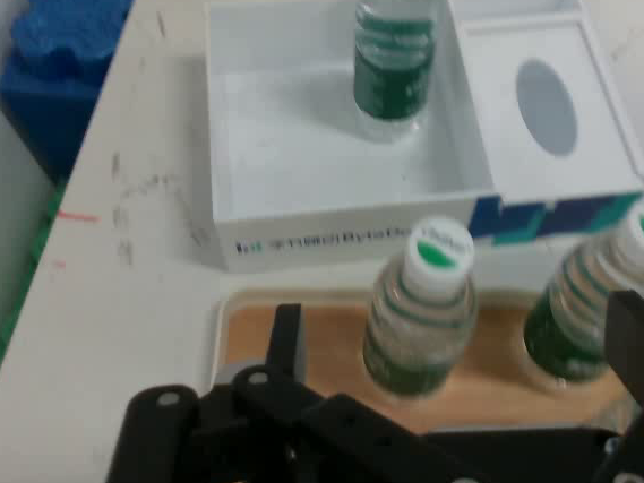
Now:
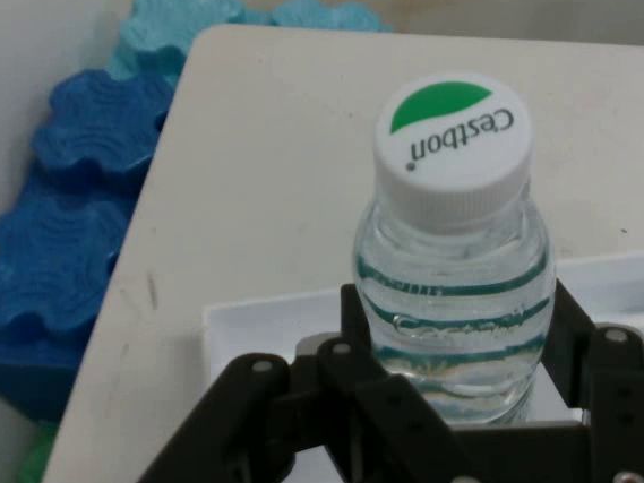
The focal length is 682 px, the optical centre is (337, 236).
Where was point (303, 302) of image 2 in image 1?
[280, 7]
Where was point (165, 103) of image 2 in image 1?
out of view
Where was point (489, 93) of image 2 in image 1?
out of view
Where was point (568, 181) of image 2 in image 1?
out of view
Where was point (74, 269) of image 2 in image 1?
[96, 17]
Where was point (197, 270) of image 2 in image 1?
[197, 12]
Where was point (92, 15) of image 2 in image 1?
out of view
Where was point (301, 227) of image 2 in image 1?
out of view
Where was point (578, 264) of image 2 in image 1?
out of view
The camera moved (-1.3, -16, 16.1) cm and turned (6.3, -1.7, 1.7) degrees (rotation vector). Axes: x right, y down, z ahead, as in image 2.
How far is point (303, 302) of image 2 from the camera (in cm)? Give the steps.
Same point in image 1: (280, 7)
Lens distortion: small
Corrected for the turn = (280, 7) rotated by (-6.3, 1.7, -1.7) degrees = (296, 90)
Shift in y = 90 - 302 = -212 px
Pixels from centre = 90 - 236 = -146 px
Depth = (focal length * move down - pixels from centre * move ahead) / shift = (682 * (-16) - (-146) * 16.1) / (-212) = (-10912 - (-2350.6)) / (-212) = -8561.4 / (-212) = 40.4 cm
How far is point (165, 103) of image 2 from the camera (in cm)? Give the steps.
Same point in image 1: out of view, so can't triangulate
Depth by eye: about 64.3 cm
